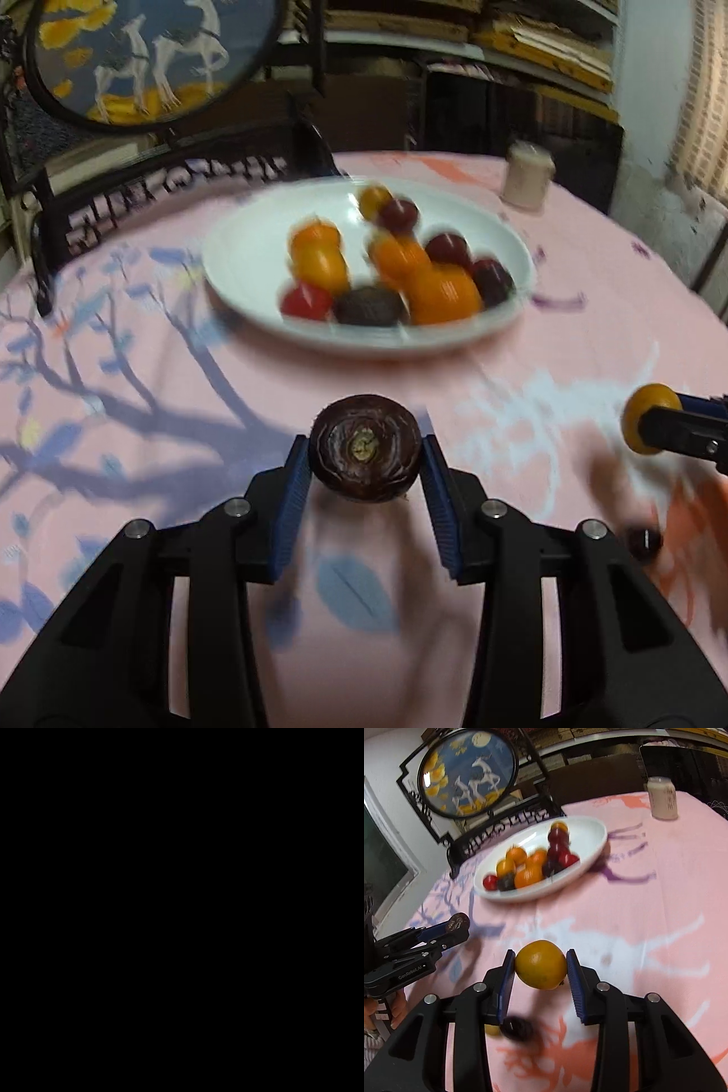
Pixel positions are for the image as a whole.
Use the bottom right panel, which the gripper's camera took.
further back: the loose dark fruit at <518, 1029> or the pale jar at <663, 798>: The pale jar.
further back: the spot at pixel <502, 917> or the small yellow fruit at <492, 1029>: The spot at pixel <502, 917>.
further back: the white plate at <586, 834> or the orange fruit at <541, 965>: The white plate.
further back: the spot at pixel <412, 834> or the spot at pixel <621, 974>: The spot at pixel <412, 834>.
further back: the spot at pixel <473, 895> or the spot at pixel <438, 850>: The spot at pixel <438, 850>.
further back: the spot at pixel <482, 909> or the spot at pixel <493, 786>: The spot at pixel <493, 786>.
